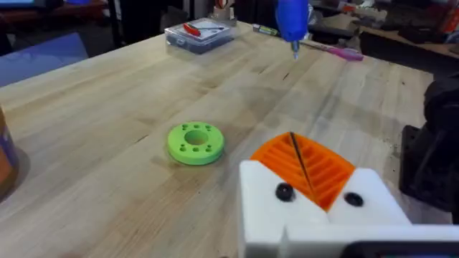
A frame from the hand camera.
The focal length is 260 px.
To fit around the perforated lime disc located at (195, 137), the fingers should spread 8.6 centimeters.
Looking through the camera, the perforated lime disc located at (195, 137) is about 43.0 centimeters away.
